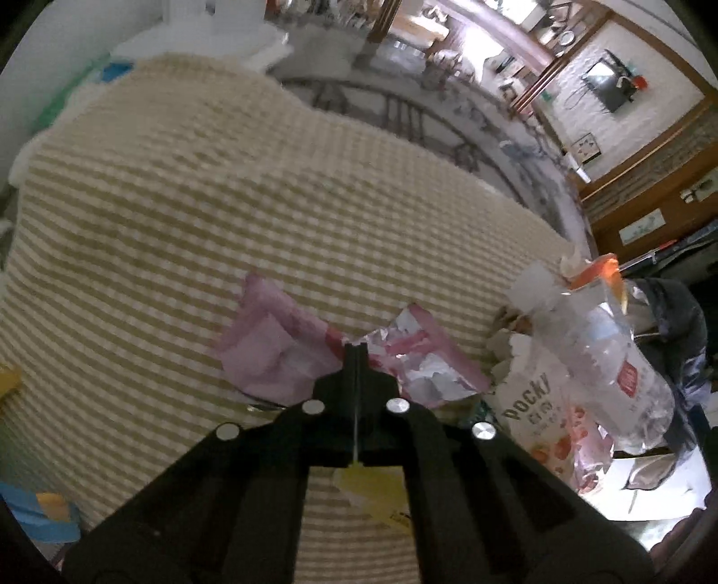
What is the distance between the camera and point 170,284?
0.453 feet

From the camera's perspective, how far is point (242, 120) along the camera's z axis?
174 millimetres

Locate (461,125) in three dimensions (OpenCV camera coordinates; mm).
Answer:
(149, -223, 329)

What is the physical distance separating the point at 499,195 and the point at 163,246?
0.339 meters

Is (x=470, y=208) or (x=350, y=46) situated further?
(x=350, y=46)

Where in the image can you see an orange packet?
(601, 269)

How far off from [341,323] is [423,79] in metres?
0.410

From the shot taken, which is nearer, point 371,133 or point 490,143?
point 371,133

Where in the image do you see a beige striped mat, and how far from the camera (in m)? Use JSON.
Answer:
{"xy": [179, 215], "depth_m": 0.144}

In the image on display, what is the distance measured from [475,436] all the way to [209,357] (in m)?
0.138

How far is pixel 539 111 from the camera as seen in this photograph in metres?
2.135

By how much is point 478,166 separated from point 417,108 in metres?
0.108

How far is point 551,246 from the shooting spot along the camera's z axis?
0.307m

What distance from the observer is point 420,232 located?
0.221 m

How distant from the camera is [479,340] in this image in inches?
8.19

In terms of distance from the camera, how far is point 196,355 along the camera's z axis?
0.438 feet

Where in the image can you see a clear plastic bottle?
(619, 373)

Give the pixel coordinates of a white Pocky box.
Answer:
[533, 404]

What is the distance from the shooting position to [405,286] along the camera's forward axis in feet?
0.651

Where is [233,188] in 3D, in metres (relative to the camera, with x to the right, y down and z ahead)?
(-0.081, -0.061, 0.161)

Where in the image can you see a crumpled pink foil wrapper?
(273,354)

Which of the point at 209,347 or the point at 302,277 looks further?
the point at 302,277
